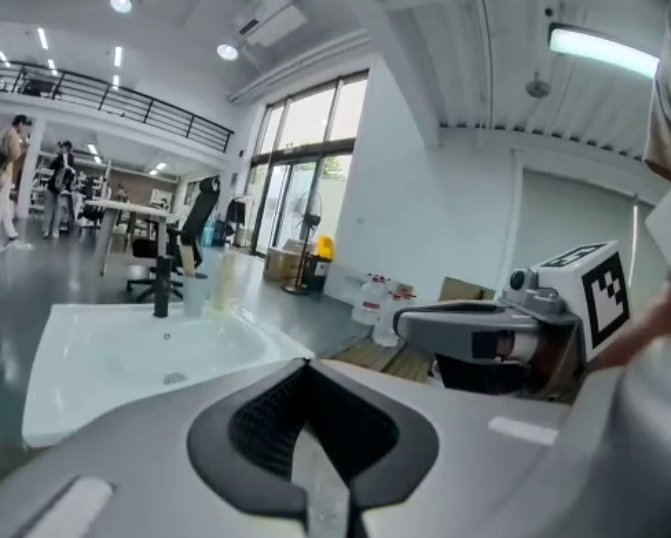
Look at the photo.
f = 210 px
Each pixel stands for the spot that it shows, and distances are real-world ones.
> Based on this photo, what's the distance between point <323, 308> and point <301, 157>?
about 11.0 feet
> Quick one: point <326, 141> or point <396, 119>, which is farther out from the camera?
point <326, 141>
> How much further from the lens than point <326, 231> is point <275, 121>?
about 3.2 feet
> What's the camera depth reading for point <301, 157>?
about 13.4 feet
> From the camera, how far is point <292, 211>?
about 13.7 feet
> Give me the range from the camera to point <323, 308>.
about 8.1 feet
